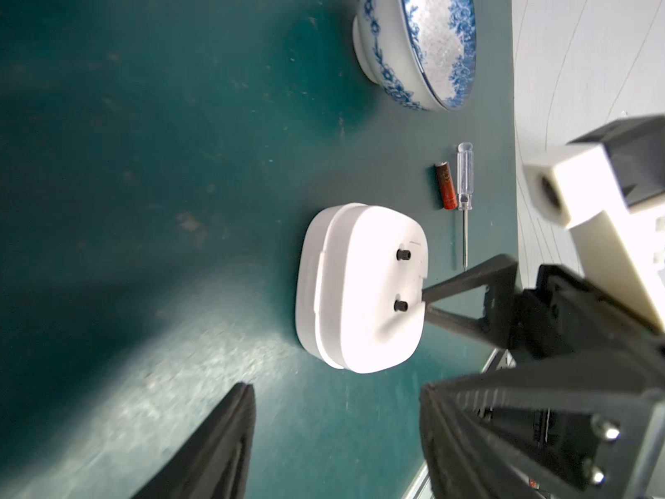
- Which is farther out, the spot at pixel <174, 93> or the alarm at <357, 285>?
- Looks like the alarm at <357, 285>.
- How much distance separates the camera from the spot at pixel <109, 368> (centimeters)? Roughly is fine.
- Roughly 10 centimeters from the viewpoint.
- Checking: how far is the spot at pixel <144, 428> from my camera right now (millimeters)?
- Roughly 112 millimeters from the viewpoint.
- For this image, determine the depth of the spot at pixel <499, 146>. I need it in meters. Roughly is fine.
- Approximately 0.45 meters.
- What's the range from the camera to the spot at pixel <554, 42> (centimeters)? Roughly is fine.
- 49 centimeters.
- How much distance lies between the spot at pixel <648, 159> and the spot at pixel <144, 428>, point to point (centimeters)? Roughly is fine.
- My estimate is 23 centimeters.
